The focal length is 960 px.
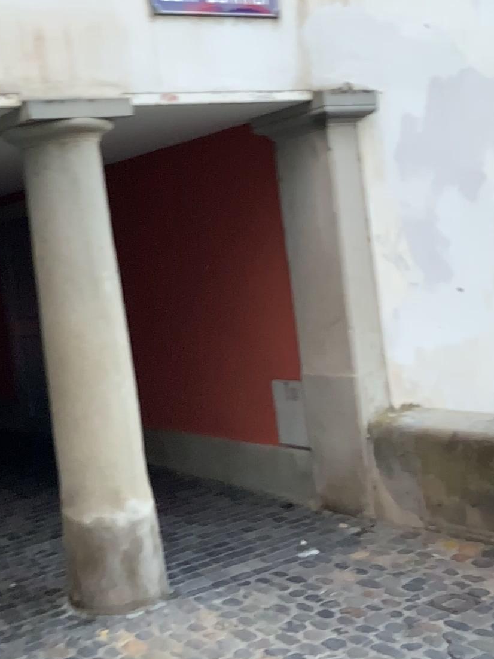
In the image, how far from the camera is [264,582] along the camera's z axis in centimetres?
437

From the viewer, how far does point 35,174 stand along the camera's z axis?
412 cm

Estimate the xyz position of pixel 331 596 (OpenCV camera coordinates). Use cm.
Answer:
(36, 113, 415)

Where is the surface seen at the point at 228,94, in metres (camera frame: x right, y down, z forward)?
(-0.09, -1.14, 4.62)

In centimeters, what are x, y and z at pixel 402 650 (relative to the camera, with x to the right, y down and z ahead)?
(56, 117, 357)

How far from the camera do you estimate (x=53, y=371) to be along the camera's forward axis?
163 inches

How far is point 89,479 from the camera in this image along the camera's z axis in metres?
4.19

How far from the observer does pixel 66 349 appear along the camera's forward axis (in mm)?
4101

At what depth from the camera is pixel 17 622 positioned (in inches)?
162

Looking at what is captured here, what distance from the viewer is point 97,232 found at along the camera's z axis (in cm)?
416

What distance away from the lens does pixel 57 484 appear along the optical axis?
4231 mm

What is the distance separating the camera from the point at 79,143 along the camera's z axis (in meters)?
4.10

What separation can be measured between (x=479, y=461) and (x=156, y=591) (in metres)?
1.61
